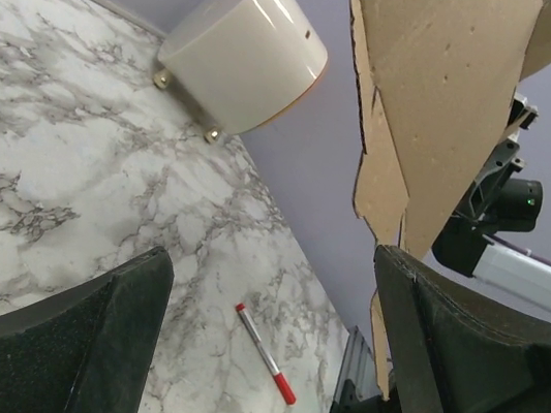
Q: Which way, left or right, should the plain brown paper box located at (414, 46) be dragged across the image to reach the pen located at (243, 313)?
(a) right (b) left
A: (b)
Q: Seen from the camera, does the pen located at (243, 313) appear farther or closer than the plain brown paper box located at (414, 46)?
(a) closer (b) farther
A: (b)
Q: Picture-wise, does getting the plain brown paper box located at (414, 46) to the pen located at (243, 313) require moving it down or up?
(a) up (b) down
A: (b)
